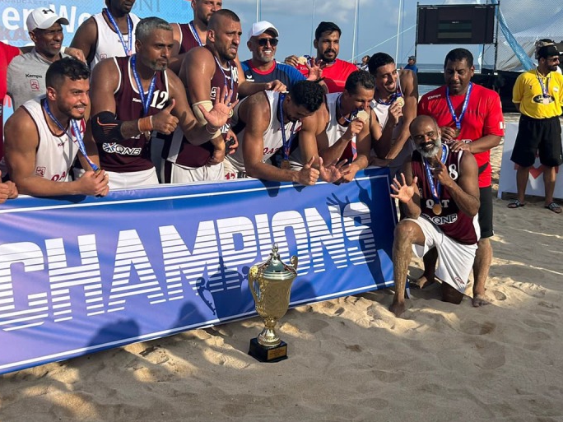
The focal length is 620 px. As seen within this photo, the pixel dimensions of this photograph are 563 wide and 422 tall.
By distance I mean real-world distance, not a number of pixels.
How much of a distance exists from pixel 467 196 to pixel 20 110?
3.37m

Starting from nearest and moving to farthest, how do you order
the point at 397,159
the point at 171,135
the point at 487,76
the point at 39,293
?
the point at 39,293
the point at 171,135
the point at 397,159
the point at 487,76

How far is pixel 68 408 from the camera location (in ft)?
11.2

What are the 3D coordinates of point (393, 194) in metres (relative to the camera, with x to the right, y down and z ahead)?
(0.92, -0.14, 5.26)

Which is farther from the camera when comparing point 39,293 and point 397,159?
point 397,159

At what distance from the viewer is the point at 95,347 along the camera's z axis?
390 cm

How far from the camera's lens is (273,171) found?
4650mm

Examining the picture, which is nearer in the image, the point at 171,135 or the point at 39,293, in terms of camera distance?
the point at 39,293

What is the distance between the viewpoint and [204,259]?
439 cm

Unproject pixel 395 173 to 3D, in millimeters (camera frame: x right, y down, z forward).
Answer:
(997, -335, 5577)

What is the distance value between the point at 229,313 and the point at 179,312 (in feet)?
1.39

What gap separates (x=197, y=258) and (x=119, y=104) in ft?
3.91

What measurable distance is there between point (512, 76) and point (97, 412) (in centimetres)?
2233

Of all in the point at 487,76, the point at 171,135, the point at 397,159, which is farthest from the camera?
the point at 487,76

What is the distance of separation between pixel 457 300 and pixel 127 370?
2814 millimetres

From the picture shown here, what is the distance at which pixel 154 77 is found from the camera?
4.12 metres

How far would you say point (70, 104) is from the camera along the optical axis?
11.2 feet

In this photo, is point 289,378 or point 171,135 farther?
point 171,135

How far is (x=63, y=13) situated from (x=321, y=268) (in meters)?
6.13

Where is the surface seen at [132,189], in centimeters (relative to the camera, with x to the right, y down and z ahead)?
(-98, -14, 403)

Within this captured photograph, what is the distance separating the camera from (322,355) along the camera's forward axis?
4251mm

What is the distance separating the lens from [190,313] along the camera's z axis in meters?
4.32

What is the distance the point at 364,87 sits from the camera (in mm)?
4651
